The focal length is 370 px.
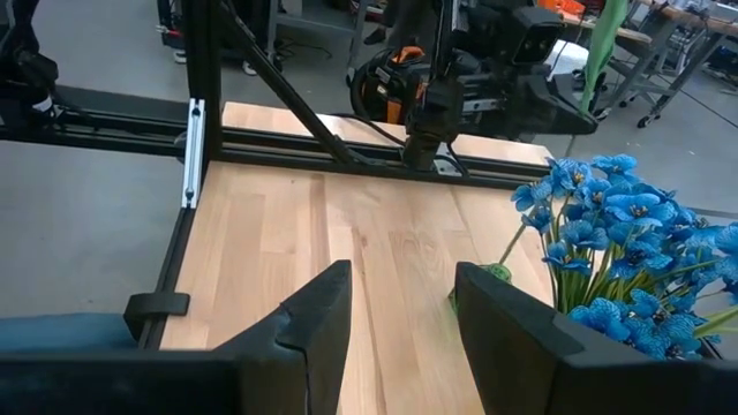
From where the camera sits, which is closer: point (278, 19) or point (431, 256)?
point (431, 256)

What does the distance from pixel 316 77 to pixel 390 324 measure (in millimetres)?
2497

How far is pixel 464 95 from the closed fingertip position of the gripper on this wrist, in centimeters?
30.9

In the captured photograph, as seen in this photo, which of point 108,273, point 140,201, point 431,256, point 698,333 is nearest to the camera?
point 698,333

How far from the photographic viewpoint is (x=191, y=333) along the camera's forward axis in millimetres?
393

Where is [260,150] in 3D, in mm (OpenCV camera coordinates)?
(-181, -96, 606)

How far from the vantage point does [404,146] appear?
69.5 cm

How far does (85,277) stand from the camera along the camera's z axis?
1267 mm

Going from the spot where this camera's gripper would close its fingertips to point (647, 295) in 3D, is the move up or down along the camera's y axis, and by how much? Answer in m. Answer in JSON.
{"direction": "down", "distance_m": 0.037}

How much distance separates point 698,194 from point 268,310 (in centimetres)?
362.4

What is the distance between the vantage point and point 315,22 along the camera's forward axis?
249.6cm

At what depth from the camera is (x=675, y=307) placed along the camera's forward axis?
0.239 m

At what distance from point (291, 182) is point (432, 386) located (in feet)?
1.192

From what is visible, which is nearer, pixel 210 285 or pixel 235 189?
pixel 210 285

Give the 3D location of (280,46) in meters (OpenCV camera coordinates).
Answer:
(-0.689, -1.238, 2.820)

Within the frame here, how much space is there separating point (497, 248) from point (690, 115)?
5.059 meters

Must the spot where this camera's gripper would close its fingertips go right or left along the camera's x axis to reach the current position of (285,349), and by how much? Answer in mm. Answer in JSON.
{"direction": "left", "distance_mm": 24}

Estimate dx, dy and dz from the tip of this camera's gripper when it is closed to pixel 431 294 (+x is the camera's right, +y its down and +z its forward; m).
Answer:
(0.072, 0.098, 0.398)

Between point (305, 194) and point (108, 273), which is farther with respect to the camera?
point (108, 273)

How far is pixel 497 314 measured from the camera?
0.254 feet

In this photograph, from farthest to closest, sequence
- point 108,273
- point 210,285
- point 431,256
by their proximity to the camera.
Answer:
point 108,273
point 431,256
point 210,285

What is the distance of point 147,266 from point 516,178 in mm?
1294

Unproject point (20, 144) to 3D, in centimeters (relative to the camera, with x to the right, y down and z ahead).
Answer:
(-154.1, -28.3, 161.6)

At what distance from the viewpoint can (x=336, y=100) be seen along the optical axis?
2495mm

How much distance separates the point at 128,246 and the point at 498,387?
161.7 centimetres

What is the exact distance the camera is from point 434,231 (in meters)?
0.599

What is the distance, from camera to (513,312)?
0.073 meters
